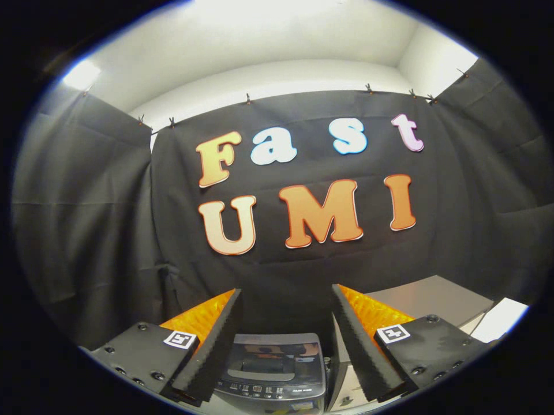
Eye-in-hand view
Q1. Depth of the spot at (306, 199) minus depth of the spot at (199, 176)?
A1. About -10.6 centimeters

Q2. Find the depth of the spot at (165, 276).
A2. About 71.2 centimeters

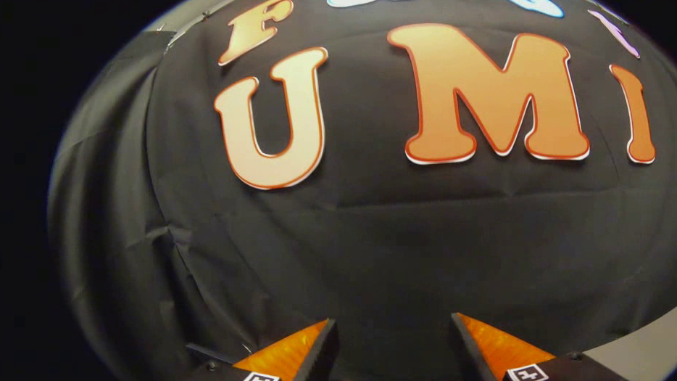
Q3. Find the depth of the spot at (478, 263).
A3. About 37.9 centimeters

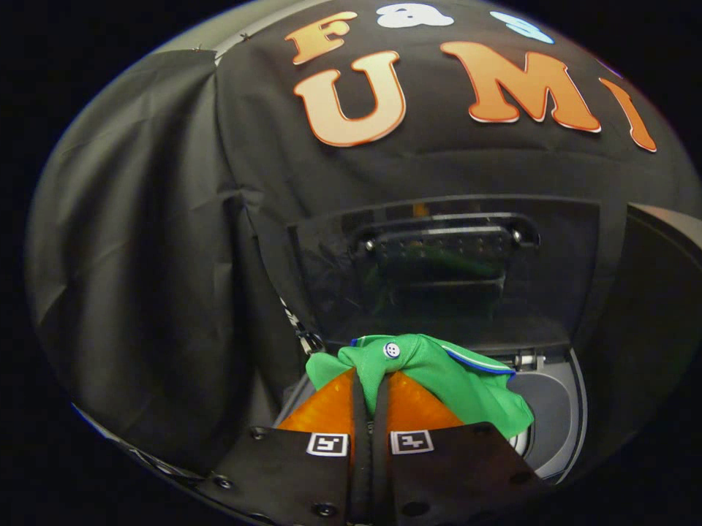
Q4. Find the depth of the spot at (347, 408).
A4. About 8.6 centimeters

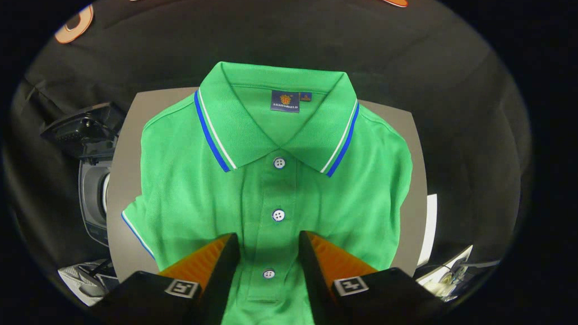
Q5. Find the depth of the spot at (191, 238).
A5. About 13.2 centimeters

